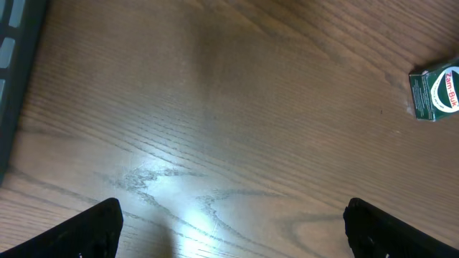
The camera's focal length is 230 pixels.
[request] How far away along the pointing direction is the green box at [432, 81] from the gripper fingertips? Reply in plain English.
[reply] Close to 21.3 cm.
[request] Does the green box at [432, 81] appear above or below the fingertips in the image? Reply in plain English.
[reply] In the image, the green box at [432, 81] is above the fingertips.
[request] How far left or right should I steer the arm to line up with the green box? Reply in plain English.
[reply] Roughly 25.1 cm to the right for the green box.
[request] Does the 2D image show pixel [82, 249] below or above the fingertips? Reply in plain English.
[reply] Pixel [82, 249] appears below the fingertips in the 2D image.
